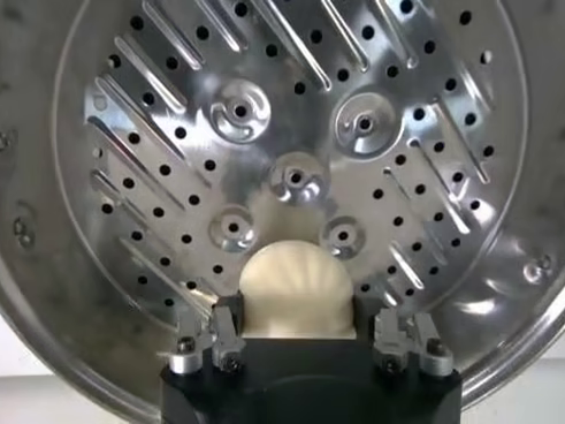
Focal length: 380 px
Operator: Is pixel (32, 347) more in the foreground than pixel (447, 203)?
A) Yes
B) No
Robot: A)
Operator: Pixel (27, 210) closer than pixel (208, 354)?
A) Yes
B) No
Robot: B)
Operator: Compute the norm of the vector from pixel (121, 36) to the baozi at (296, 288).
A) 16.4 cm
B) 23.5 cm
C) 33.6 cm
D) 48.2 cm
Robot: A)
